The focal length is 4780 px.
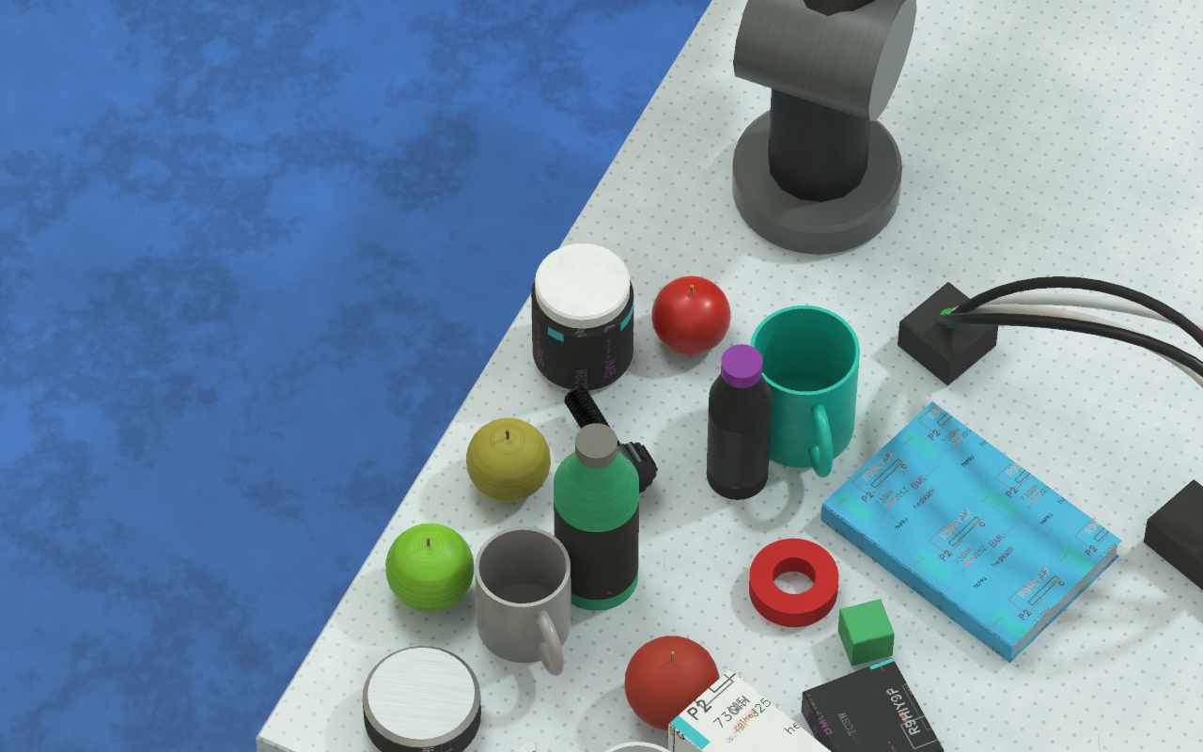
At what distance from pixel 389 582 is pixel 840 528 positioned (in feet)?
1.114

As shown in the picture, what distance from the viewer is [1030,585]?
3511mm

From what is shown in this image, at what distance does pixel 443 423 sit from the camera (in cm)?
443.0

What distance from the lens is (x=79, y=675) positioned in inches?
168.26

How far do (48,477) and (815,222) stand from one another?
100.1 cm

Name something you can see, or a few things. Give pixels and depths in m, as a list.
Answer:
- mug (809, 384): 3.635 m

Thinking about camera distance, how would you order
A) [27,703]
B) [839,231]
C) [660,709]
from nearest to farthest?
[660,709] < [839,231] < [27,703]

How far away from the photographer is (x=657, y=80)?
466.2 centimetres

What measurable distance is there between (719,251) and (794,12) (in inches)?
9.63

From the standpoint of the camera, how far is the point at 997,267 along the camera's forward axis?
12.151 feet

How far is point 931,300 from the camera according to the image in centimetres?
364.3

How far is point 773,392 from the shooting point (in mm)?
3529

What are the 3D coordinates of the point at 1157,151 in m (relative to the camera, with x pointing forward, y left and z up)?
(3.768, -0.438, 0.177)

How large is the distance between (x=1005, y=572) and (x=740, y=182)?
1.310 ft

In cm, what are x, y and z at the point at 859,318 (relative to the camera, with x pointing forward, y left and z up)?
(367.6, -19.8, 4.4)

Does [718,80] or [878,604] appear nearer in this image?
[878,604]

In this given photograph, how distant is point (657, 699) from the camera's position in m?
3.420

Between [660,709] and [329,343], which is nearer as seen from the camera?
[660,709]
